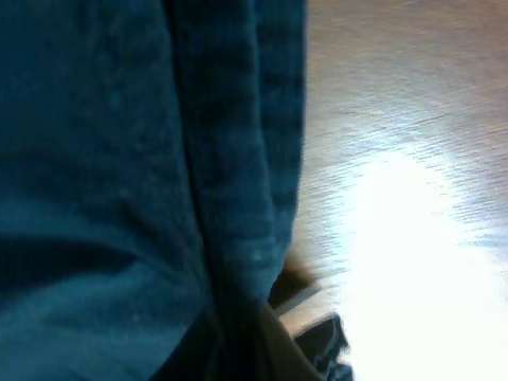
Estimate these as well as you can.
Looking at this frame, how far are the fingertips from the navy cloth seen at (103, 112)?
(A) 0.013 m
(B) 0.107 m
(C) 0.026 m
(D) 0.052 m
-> (B) 0.107 m
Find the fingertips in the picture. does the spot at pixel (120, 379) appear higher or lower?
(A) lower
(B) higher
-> (A) lower
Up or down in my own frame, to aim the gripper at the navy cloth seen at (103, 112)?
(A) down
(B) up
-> (B) up
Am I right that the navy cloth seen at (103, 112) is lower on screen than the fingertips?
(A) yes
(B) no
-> (B) no
